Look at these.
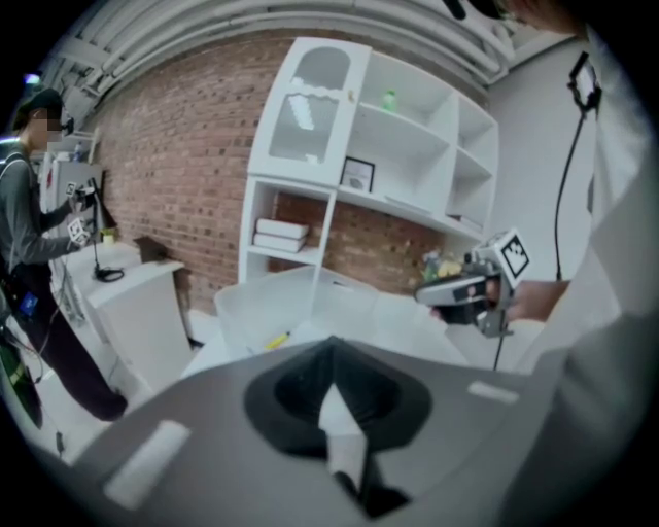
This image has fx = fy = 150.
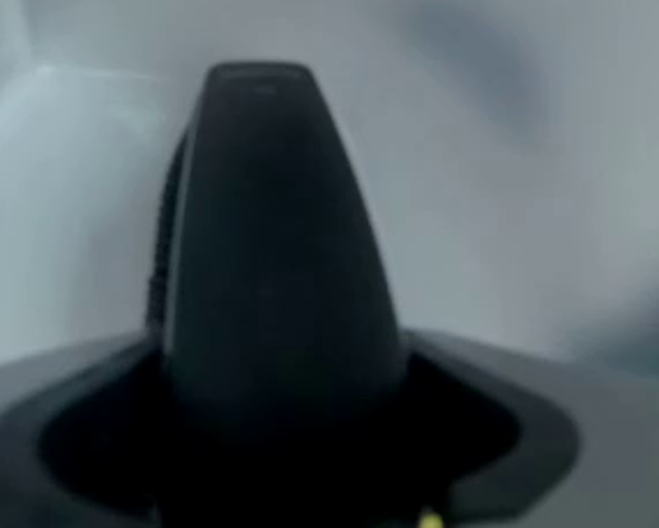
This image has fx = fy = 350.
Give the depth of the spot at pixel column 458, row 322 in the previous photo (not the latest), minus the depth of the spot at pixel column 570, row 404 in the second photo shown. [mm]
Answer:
143 millimeters.
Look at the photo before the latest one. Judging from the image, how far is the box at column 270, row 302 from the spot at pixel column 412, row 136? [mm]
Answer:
794 millimeters.
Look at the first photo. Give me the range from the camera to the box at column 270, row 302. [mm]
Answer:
393 millimeters.
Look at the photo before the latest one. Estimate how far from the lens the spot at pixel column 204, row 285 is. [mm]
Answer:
862 millimeters.
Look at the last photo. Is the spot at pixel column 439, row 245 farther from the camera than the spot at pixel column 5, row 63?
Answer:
Yes.
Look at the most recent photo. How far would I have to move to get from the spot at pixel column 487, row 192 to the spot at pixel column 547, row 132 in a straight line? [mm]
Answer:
91 millimeters.
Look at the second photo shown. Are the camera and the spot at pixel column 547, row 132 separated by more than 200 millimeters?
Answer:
Yes.
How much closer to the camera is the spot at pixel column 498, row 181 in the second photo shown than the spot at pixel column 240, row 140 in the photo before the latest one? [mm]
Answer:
392 millimeters.
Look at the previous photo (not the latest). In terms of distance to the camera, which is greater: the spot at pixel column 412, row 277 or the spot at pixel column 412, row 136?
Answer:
The spot at pixel column 412, row 277.
